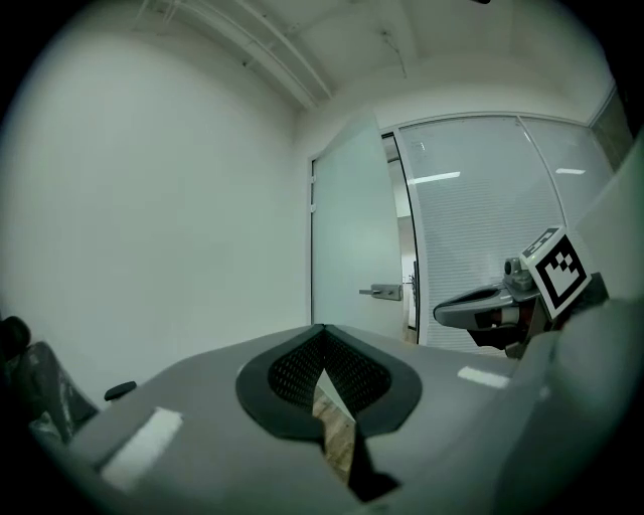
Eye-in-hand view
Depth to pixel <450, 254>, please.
31 in
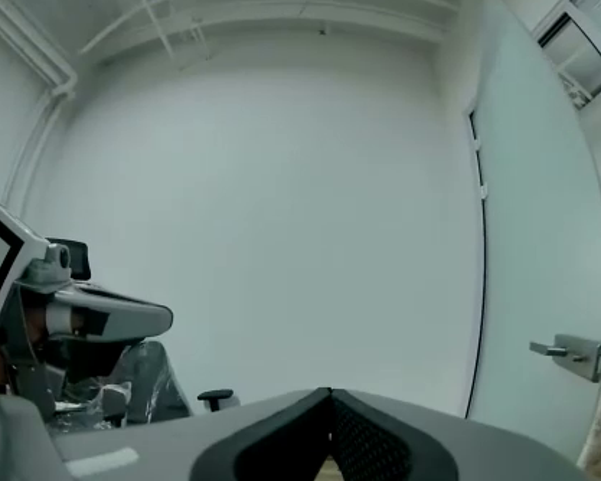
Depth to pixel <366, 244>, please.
44 in
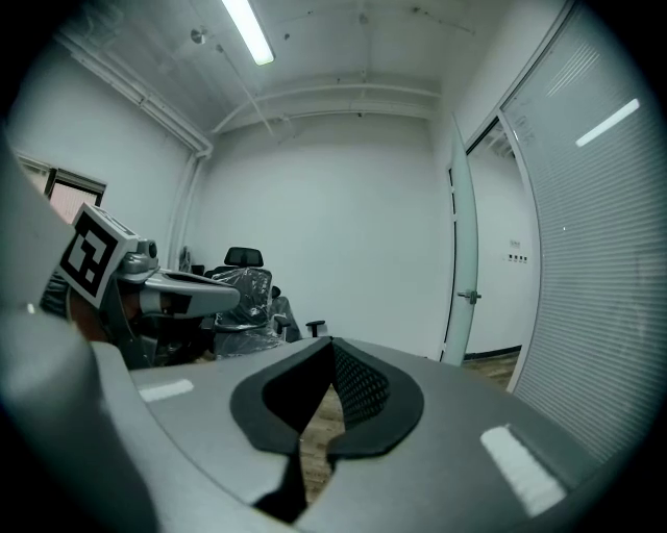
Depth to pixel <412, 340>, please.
59 in
